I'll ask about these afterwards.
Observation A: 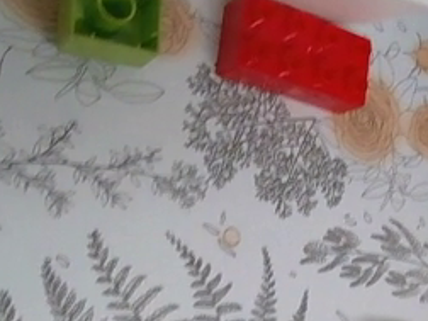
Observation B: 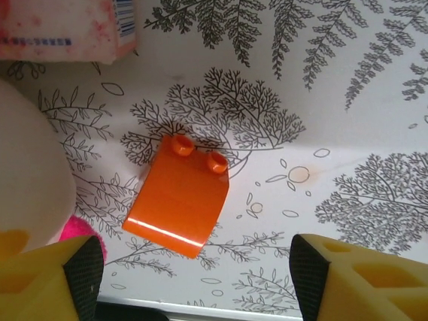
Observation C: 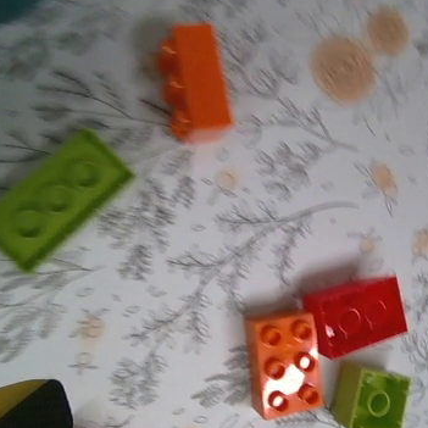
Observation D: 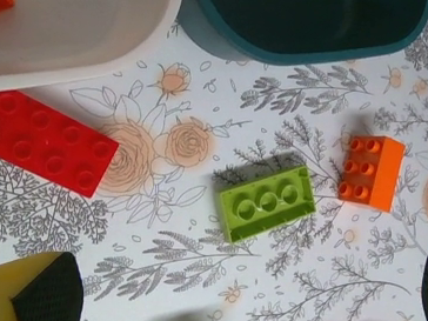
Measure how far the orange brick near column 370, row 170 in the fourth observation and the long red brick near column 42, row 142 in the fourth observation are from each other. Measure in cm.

20.0 centimeters

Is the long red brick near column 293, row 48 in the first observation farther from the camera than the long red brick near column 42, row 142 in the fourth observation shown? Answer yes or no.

yes

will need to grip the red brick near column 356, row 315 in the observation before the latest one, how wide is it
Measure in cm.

3.4 centimeters

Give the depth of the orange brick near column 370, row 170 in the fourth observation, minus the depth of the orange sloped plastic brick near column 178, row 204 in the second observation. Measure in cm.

19.2 centimeters

